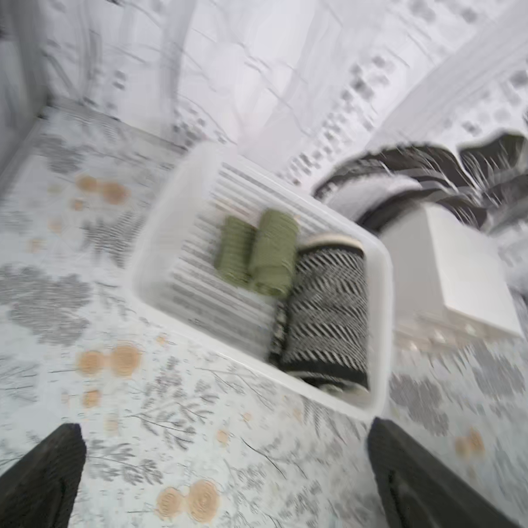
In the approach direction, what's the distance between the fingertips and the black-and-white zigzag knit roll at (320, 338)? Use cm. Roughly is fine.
The black-and-white zigzag knit roll at (320, 338) is 24 centimetres ahead.
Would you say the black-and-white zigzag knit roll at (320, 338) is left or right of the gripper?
The answer is right.
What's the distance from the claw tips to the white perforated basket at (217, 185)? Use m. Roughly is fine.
Something like 0.41 metres.
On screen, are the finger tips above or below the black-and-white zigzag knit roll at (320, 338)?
The finger tips appear below the black-and-white zigzag knit roll at (320, 338) in the picture.
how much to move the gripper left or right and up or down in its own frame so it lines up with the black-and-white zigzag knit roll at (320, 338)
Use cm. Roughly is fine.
To line the gripper up with the black-and-white zigzag knit roll at (320, 338) in its own frame, it should move 13 centimetres right and 16 centimetres down.
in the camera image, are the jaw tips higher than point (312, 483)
Yes.
